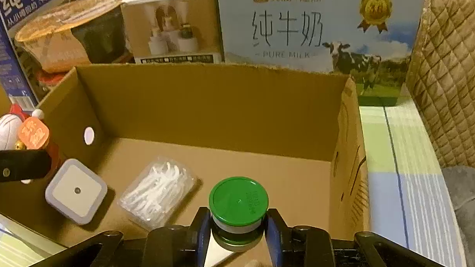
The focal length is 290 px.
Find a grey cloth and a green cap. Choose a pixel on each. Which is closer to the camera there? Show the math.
Grey cloth: pixel (474, 193), depth ≈ 49.7 cm
Green cap: pixel (239, 202), depth ≈ 12.7 cm
Compare the depths: 12.7 < 49.7
Closer: green cap
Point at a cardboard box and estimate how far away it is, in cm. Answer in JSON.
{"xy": [304, 15], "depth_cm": 32.4}
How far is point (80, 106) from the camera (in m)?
0.340
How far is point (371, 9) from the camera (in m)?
0.307
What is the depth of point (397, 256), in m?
0.075
